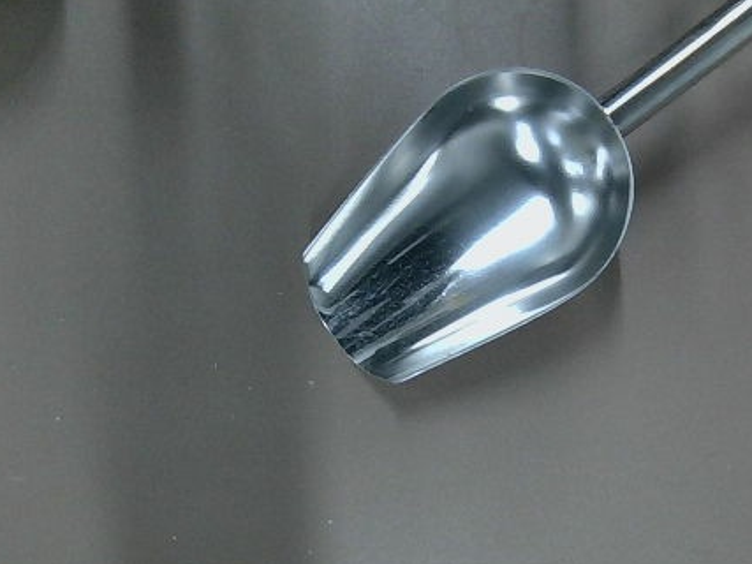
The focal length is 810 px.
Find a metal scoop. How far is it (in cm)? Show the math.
Location: (478, 222)
Edges: (488, 73), (632, 216)
Apparent span = sqrt((632 - 488)^2 + (216 - 73)^2) = 203 px
Physical span ≈ 8.2 cm
Distance from the camera = focal length * physical span / apparent span = 810 * 8.2 / 203 = 32.7 cm
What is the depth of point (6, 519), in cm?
36.8
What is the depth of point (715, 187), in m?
0.369
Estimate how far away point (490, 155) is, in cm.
34.0
